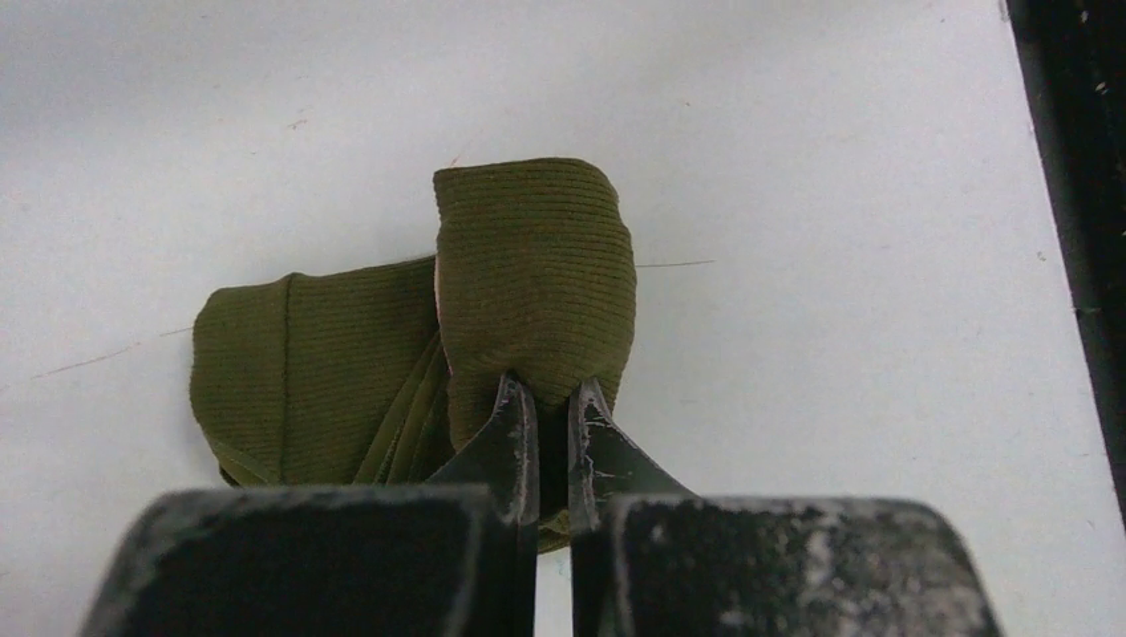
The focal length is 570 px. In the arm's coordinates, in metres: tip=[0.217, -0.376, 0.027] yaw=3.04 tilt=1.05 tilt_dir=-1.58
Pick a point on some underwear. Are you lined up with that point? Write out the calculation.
Underwear: at (533, 279)
Going straight down, the gripper lands at: (574, 395)
Error right in the picture ≈ -0.003 m
Error up in the picture ≈ 0.026 m
Picture right, in the arm's axes = (cos(yaw), sin(yaw)) = (cos(3.04), sin(3.04)) = (-0.995, 0.101)
Picture up, in the arm's axes = (-sin(yaw), cos(yaw)) = (-0.101, -0.995)
Move = error right · picture right + error up · picture up = -0.003 · (-0.995, 0.101) + 0.026 · (-0.101, -0.995) = (0.000, -0.026) m
Goal = tip + move = (0.217, -0.376) + (0.000, -0.026) = (0.217, -0.402) m
Distance to move = √(0.000² + (-0.026)²) = 0.026 m
Lined up (within 0.02 m)? 0.026 ≥ 0.02, so no
